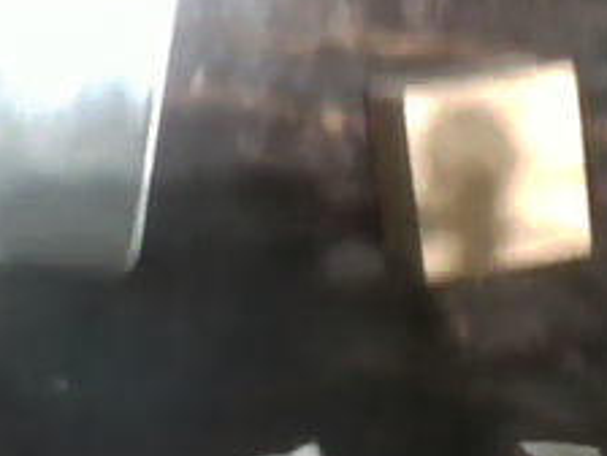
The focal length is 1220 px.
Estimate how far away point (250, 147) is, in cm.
37.8
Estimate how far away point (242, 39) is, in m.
0.373
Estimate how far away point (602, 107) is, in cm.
38.9
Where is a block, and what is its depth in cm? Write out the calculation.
Pixel: (475, 128)
Endpoints: (469, 73), (492, 272)
Size in the image = sqrt((492 - 469)**2 + (272 - 73)**2) = 200 px
True size ~ 5.5 cm
Distance from the camera = focal length * true size / size in the image = 1220 * 5.5 / 200 = 33.5 cm
